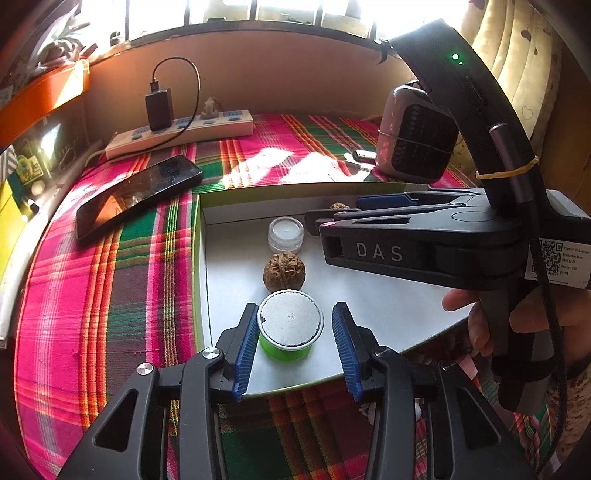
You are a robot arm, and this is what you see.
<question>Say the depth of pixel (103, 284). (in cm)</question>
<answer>Pixel (103, 284) sits about 13.9 centimeters away.</answer>
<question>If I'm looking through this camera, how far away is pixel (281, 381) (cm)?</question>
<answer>Somewhere near 11.8 centimeters.</answer>
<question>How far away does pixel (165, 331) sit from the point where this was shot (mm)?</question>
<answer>It's 128 millimeters away.</answer>
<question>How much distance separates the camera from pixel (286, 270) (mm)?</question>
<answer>Roughly 142 millimeters.</answer>
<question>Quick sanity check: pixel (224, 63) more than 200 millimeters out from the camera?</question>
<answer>yes</answer>
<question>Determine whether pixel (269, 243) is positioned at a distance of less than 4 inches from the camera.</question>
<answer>no</answer>
